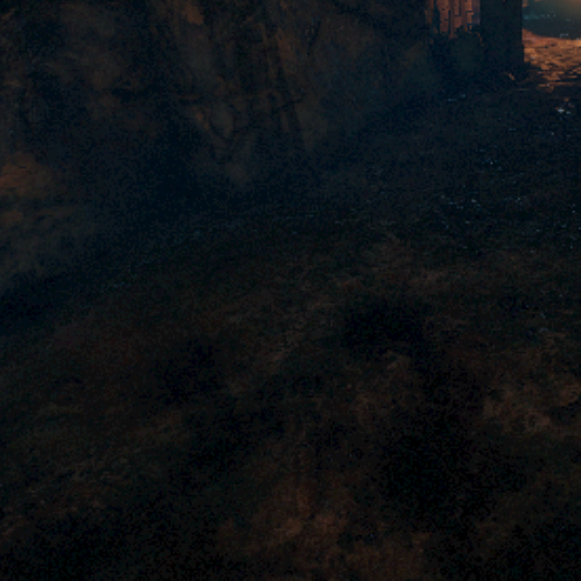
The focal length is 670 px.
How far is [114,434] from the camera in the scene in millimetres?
4316

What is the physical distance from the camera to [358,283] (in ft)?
16.7

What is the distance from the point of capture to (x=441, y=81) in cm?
964

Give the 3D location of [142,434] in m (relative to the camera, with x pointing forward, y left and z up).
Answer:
(4.27, 0.87, -0.83)

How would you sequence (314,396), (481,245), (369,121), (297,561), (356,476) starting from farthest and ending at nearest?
(369,121) > (481,245) > (314,396) > (356,476) > (297,561)

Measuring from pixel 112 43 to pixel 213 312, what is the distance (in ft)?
12.9

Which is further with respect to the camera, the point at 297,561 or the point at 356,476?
the point at 356,476

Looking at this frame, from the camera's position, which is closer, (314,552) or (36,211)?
(314,552)

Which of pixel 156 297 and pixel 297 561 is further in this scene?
pixel 156 297

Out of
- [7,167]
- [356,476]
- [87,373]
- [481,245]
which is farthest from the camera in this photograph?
[7,167]

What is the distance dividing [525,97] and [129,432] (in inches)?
249

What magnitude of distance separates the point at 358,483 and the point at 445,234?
8.52 feet

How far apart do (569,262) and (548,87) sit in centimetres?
468

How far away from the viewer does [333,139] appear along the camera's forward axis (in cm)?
741

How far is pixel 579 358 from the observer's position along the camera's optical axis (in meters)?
3.91

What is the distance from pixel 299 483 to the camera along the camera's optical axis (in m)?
3.62

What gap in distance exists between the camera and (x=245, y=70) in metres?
6.96

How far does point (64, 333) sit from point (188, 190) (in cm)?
290

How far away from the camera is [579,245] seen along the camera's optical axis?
4.92 m

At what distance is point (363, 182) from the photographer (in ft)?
22.8

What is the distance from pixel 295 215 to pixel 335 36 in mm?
2824

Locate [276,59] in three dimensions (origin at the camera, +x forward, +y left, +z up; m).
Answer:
(6.98, 0.14, 2.48)

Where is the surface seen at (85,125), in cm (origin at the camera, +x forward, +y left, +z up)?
(767, 231, 191)
